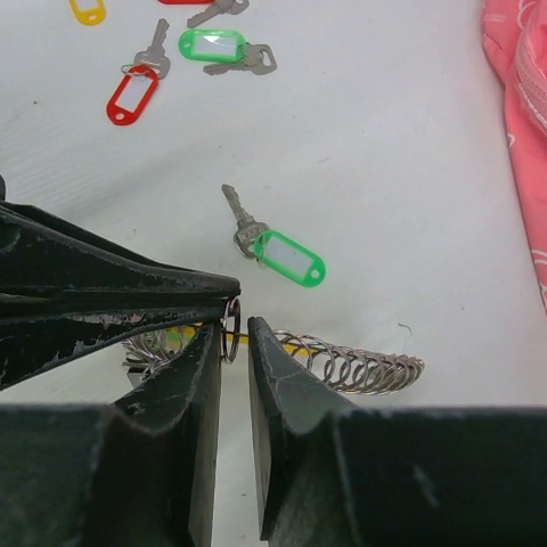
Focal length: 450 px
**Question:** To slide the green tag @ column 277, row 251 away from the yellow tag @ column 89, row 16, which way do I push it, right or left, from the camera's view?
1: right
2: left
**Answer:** 1

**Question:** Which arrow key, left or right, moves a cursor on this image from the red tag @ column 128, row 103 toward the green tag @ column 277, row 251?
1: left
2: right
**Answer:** 2

